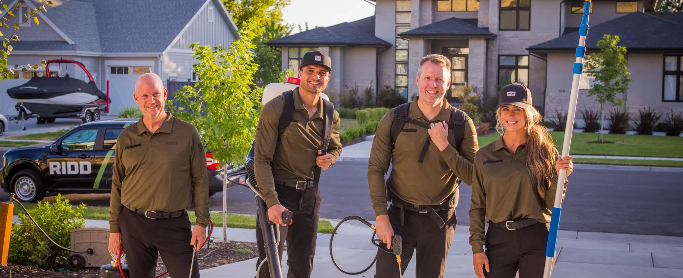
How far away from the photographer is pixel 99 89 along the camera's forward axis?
110 feet

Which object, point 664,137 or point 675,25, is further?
point 675,25

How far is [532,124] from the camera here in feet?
14.1

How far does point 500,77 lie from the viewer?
34.7 m

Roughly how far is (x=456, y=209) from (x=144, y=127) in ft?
26.3

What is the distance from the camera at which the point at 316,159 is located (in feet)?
17.1

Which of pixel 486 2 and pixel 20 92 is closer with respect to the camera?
pixel 20 92

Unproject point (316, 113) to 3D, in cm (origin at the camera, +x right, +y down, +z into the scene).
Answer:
(-20, -20, 523)

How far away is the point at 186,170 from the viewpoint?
4.80 meters

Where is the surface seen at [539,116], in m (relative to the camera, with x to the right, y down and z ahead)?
(1.32, -0.15, 4.43)

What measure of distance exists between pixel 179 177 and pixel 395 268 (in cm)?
168

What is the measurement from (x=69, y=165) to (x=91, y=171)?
474mm

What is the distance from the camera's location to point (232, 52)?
875cm

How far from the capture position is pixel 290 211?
4.96 meters

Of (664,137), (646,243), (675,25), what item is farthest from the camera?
(675,25)

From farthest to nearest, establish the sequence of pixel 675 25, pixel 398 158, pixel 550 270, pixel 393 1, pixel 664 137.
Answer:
pixel 393 1 → pixel 675 25 → pixel 664 137 → pixel 398 158 → pixel 550 270

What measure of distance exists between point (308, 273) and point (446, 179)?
135 centimetres

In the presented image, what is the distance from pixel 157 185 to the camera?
470 centimetres

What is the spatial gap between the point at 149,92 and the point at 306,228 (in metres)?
1.58

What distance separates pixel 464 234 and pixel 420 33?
947 inches

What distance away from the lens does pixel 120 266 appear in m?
4.98

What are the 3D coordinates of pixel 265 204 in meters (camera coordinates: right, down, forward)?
(-0.56, 0.48, 4.88)

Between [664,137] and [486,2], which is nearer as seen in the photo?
[664,137]
